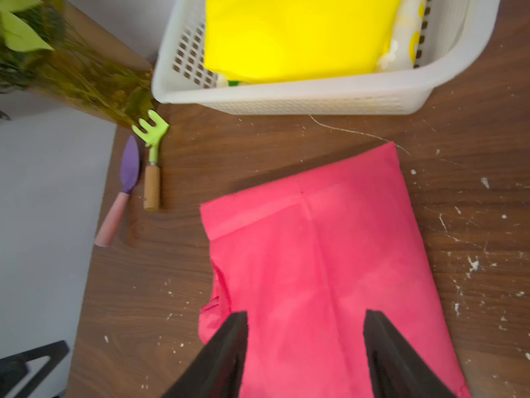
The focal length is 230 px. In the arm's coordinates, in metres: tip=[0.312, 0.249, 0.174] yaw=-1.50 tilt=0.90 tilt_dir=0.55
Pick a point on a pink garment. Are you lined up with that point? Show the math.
Pink garment: pixel (318, 251)
Spot straight below the gripper: (363, 301)
Gap right in the image ≈ -0.036 m
Gap up in the image ≈ 0.038 m
Image right, in the arm's axes = (cos(yaw), sin(yaw)) = (cos(-1.50), sin(-1.50)) = (0.071, -0.997)
Image up, in the arm's axes = (-sin(yaw), cos(yaw)) = (0.997, 0.071)
Move = gap right × image right + gap up × image up = -0.036 × (0.071, -0.997) + 0.038 × (0.997, 0.071) = (0.035, 0.039) m
Goal = tip + move = (0.312, 0.249) + (0.035, 0.039) = (0.347, 0.288) m
Length of the move = √(0.035² + 0.039²) = 0.052 m
Lined up (within 0.02 m)? 0.052 ≥ 0.02, so no
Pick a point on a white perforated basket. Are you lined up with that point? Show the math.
White perforated basket: pixel (183, 48)
Spot straight below the gripper: (363, 301)
Gap right in the image ≈ -0.208 m
Gap up in the image ≈ 0.299 m
Image right, in the arm's axes = (cos(yaw), sin(yaw)) = (cos(-1.50), sin(-1.50)) = (0.071, -0.997)
Image up, in the arm's axes = (-sin(yaw), cos(yaw)) = (0.997, 0.071)
Move = gap right × image right + gap up × image up = -0.208 × (0.071, -0.997) + 0.299 × (0.997, 0.071) = (0.283, 0.229) m
Goal = tip + move = (0.312, 0.249) + (0.283, 0.229) = (0.595, 0.478) m
Length of the move = √(0.283² + 0.229²) = 0.364 m
Lined up (within 0.02 m)? 0.364 ≥ 0.02, so no
